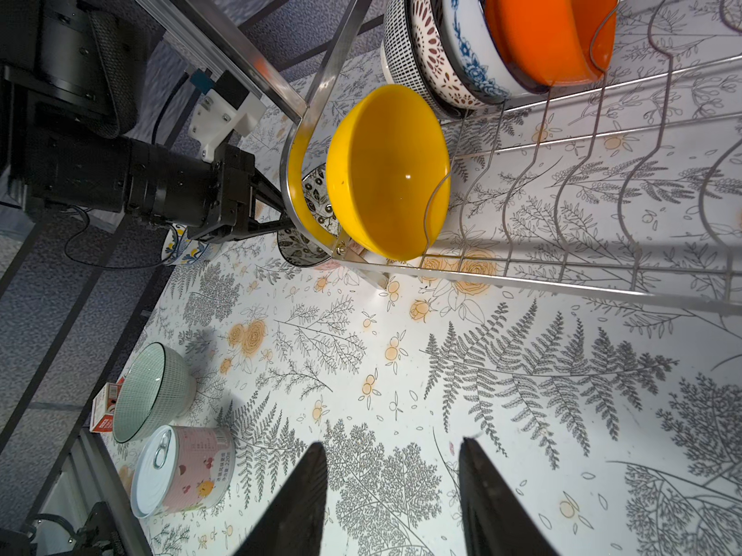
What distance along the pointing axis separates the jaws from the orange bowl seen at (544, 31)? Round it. I'd say 15cm.
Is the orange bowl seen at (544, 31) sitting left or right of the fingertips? Right, judging by the image.
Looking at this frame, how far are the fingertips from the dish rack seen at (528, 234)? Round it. 21cm, roughly.
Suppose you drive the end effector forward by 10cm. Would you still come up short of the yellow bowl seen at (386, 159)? Yep.
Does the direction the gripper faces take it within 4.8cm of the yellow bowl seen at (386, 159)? Nope.
